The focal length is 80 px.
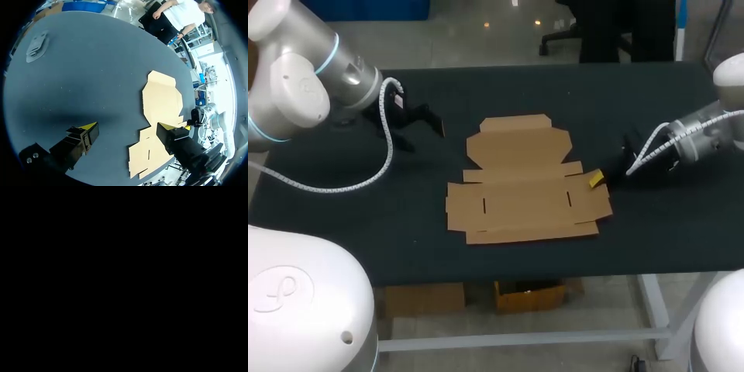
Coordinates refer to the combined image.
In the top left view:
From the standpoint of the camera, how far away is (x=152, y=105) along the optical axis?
0.249 m

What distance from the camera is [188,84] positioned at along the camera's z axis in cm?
50.3

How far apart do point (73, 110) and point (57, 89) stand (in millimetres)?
59

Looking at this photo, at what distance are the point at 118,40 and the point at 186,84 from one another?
1.724 feet

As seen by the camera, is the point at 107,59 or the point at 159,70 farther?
the point at 159,70

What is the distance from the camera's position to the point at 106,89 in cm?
18.1

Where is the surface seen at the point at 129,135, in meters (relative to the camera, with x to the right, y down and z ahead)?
(0.006, 0.102, 0.194)

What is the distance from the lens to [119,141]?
0.582 feet

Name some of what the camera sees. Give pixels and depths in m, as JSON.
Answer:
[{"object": "box", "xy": [161, 100], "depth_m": 0.274}]

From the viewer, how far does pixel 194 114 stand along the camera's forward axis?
352mm

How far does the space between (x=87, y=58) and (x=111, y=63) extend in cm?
6.2

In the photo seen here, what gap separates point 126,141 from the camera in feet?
0.613

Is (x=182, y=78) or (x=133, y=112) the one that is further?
(x=182, y=78)

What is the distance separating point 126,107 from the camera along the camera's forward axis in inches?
7.91

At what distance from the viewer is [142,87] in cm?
23.6

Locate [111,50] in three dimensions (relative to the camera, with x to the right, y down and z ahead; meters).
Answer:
(-0.045, -0.128, 0.201)

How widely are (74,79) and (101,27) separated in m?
0.200

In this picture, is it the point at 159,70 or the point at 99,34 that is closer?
the point at 99,34
